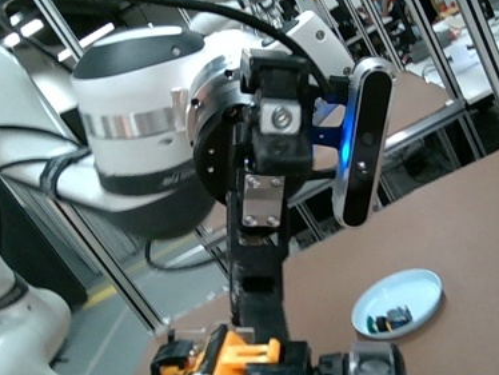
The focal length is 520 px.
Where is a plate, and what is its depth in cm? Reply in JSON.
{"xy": [414, 288], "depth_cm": 100.6}
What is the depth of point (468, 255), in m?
1.032
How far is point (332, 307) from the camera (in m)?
1.124
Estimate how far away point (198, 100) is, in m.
0.355
